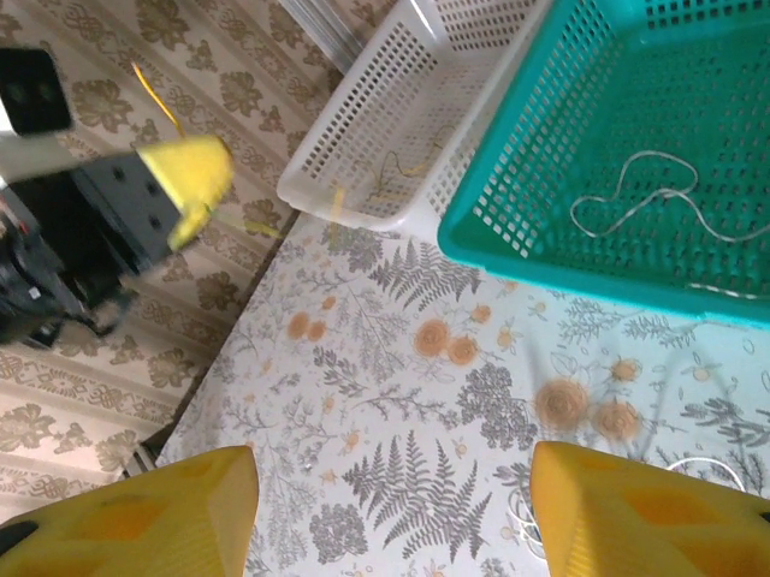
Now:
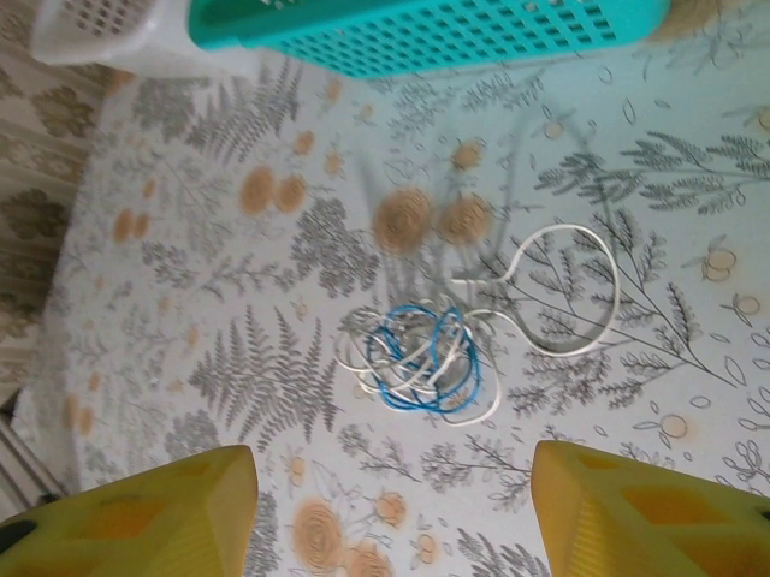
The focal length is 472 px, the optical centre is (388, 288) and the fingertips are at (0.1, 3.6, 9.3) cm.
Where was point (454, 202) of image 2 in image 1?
[609, 404]
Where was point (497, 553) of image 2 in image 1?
out of view
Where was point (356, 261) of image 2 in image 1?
[517, 424]
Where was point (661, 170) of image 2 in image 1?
out of view
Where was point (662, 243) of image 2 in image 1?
out of view
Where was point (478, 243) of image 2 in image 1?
[627, 443]
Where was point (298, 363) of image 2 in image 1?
[452, 492]
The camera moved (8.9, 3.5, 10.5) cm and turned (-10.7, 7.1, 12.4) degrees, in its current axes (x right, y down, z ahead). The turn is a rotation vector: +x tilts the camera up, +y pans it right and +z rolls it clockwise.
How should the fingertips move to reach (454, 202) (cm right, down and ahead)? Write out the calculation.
In image 1: (609, 404)
Lens distortion: small
With the camera's turn undone = (609, 404) rotated by (10.7, -7.1, -12.4) degrees = (547, 271)
Disparity in x = 547 - 454 = 93 px
Pixels from centre = 547 - 388 = 159 px
Depth = (focal length * move right - pixels from centre * move ahead) / disparity = (472 * 8.9 - 159 * 10.5) / 93 = (4200.8 - 1669.5) / 93 = 2531.3 / 93 = 27.2 cm
Right of the camera = (x - centre x) * depth / focal length = (454 - 388) * 27.2 / 472 = 3.8 cm
Down from the camera = (y - centre y) * depth / focal length = (202 - 288) * 27.2 / 472 = -5.0 cm
From the fingertips = (right, down, depth) - fingertips = (3.8, -5.0, 27.2) - (0.1, 3.6, 9.3) = (3.7, -8.6, 17.9) cm
If I closed now, would that point be between the fingertips? no
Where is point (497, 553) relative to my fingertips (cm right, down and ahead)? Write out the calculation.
In image 1: out of view, so can't triangulate
Estimated depth: about 21.5 cm
Right of the camera: about 5.0 cm
Down from the camera: about 12.3 cm
From the fingertips = (right, down, depth) - fingertips = (5.0, 12.3, 21.5) - (0.1, 3.6, 9.3) = (4.9, 8.7, 12.2) cm
If I closed now, would that point be between the fingertips? no
